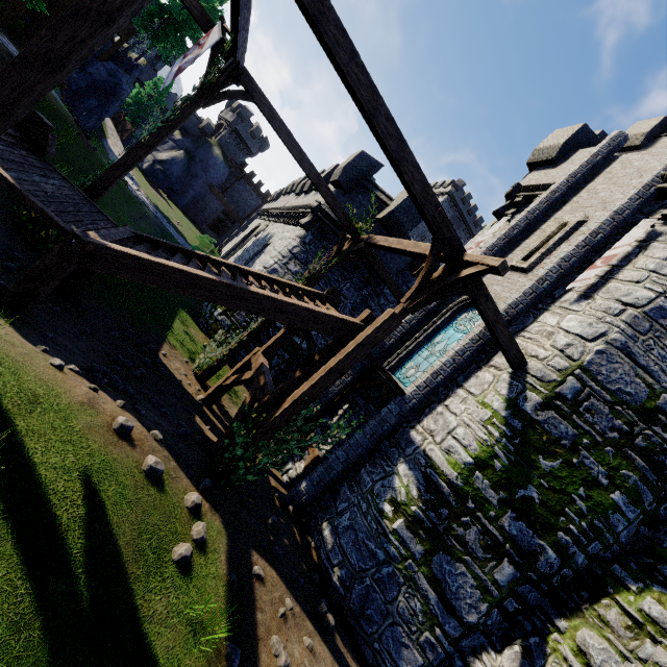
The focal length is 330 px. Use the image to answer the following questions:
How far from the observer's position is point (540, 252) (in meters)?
10.5

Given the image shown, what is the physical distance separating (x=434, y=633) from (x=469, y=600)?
1.01 metres

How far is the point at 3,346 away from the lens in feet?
14.2

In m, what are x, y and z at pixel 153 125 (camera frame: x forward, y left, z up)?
(9.19, 4.95, 5.73)

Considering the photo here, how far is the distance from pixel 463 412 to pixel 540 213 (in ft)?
26.8

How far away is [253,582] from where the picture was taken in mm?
5578

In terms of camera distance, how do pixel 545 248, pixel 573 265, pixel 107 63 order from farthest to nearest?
pixel 107 63, pixel 545 248, pixel 573 265

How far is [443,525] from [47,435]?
7.49 meters

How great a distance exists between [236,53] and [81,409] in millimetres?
8759

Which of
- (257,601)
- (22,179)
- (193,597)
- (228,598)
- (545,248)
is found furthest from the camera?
(545,248)

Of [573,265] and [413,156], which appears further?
[573,265]

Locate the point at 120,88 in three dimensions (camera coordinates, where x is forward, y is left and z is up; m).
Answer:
(29.33, 18.74, 21.58)

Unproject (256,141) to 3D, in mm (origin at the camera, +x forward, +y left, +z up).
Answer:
(53656, 12324, 30936)

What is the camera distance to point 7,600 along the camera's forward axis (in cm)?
283

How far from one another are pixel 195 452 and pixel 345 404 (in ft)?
19.0

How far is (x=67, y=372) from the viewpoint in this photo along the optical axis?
5.08 metres

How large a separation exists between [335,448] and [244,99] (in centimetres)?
1073

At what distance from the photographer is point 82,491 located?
390 centimetres

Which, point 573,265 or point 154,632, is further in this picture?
point 573,265

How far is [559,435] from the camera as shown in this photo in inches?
291

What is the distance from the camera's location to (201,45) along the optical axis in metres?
8.10

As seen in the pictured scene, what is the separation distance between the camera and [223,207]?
5103cm

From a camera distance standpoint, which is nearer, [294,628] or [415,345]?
[294,628]
